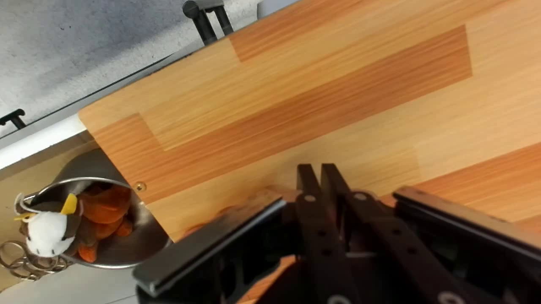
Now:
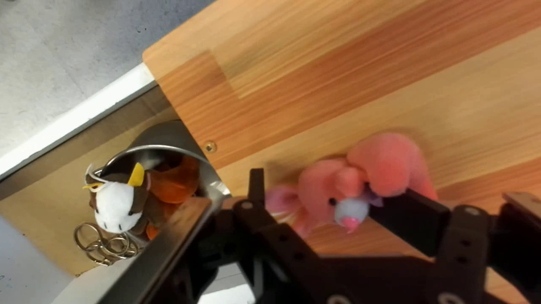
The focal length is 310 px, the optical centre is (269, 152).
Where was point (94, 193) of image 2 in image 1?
[26, 223]
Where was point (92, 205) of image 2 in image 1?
[23, 232]
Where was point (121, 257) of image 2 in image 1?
[48, 272]
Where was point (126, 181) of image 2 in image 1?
[59, 210]
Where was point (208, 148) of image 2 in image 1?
[138, 188]
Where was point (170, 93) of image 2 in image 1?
[102, 144]
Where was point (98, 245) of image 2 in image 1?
[23, 262]
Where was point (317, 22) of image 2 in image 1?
[226, 99]
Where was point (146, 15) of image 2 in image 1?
[71, 12]
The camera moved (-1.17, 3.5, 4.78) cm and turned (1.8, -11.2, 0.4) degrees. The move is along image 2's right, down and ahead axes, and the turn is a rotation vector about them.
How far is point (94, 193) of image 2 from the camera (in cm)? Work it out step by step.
In image 1: (26, 223)
Lens distortion: small
Without the rotation = (26, 223) rotated by (-1.8, 11.2, -0.4) degrees = (111, 226)
Shift in y = 226 − 193 = 33 px
Pixels from centre = 226 − 152 = 74 px
Depth = (focal length × move down − pixels from centre × move ahead) ÷ shift = (310 × 3.5 − 74 × 4.78) ÷ 33 = (1085 − 353.72) ÷ 33 = 731.28 ÷ 33 = 22.2 cm
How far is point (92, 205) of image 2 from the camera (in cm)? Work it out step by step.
In image 1: (23, 232)
Lens distortion: small
Without the rotation = (23, 232) rotated by (-1.8, 11.2, -0.4) degrees = (109, 234)
Shift in y = 234 − 205 = 29 px
Pixels from centre = 234 − 152 = 82 px
Depth = (focal length × move down − pixels from centre × move ahead) ÷ shift = (310 × 3.5 − 82 × 4.78) ÷ 29 = (1085 − 391.96) ÷ 29 = 693.04 ÷ 29 = 23.9 cm
